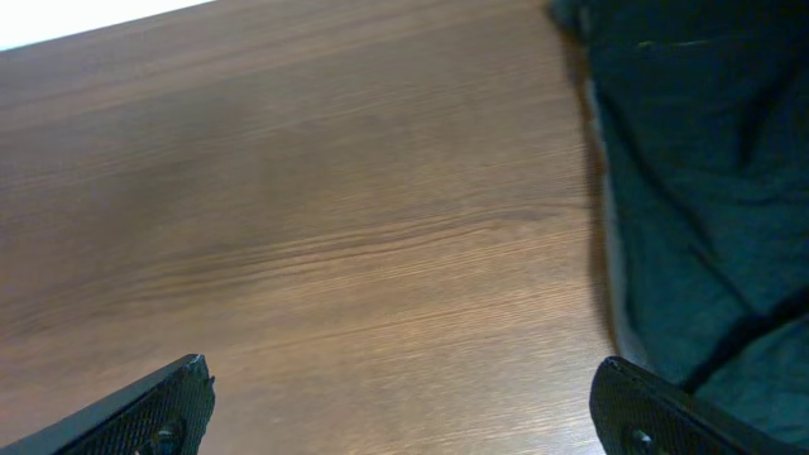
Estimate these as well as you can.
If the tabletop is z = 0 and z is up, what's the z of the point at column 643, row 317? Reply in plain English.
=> Its height is 2.9cm.
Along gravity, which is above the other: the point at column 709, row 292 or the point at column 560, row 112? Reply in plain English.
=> The point at column 709, row 292 is higher.
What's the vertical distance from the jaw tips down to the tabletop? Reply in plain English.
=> The tips are 29.1cm up.
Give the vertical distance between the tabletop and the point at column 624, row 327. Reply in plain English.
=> Its height is 1.7cm.
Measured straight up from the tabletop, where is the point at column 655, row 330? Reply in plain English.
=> Its height is 2.8cm.
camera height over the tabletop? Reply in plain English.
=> It's 39.1cm up.
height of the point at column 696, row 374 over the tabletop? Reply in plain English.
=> Its height is 2.9cm.
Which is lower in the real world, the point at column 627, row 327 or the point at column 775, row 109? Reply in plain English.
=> The point at column 627, row 327 is lower.
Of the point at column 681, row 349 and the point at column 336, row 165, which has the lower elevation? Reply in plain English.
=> It's the point at column 336, row 165.
